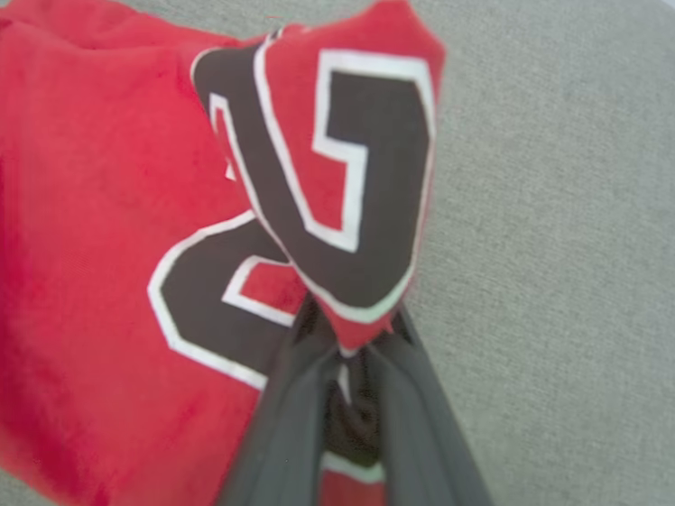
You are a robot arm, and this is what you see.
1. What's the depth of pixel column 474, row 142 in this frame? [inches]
About 8.9 inches
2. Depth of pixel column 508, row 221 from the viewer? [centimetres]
About 21.7 centimetres
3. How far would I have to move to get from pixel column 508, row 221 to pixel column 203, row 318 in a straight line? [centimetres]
About 16.3 centimetres
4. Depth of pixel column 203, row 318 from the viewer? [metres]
About 0.109 metres
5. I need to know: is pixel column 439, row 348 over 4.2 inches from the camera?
Yep
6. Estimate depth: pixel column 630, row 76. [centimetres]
About 26.8 centimetres
